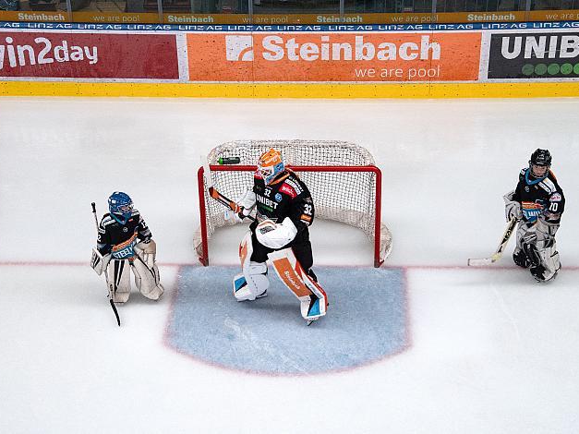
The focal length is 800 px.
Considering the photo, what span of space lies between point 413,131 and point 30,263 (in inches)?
191

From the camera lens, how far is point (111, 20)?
10797 millimetres

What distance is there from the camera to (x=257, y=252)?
601cm

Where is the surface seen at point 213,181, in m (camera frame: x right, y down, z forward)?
(-0.70, -0.33, 7.41)

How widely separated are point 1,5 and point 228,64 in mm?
3159

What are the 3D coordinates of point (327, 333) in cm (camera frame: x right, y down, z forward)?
(28, 87, 599)

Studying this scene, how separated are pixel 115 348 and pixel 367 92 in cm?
594

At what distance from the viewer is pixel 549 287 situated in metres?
6.54

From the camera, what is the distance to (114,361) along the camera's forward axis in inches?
226

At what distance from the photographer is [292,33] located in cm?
1056

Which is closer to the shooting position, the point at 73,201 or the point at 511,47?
the point at 73,201

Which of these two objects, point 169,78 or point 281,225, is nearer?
point 281,225

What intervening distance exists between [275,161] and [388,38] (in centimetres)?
531

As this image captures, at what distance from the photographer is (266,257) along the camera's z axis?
238 inches

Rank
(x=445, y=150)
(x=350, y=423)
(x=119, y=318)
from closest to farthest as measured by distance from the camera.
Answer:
(x=350, y=423)
(x=119, y=318)
(x=445, y=150)

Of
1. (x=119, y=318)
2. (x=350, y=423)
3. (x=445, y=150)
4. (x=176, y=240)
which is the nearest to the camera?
(x=350, y=423)

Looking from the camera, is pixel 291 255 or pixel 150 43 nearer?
pixel 291 255

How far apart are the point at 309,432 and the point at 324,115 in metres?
5.82

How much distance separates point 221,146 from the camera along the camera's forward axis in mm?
7217

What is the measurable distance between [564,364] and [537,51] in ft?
19.1

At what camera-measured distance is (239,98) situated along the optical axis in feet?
35.4

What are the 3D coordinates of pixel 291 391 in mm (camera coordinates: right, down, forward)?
(12, 1171, 5414)

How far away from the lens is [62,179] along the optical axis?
8656mm
